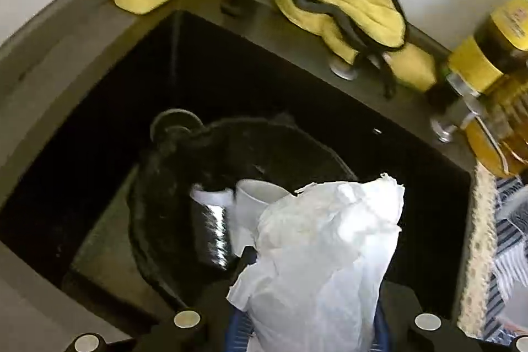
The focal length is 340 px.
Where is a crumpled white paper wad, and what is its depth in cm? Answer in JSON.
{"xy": [326, 279], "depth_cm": 8.7}
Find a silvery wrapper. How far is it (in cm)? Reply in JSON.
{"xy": [213, 234], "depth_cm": 37.7}
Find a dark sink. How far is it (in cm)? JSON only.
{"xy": [100, 135], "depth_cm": 30.4}
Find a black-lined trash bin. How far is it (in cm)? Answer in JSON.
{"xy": [155, 201], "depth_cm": 30.0}
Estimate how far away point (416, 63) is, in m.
0.39
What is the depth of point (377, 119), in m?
0.37
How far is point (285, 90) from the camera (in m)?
0.38
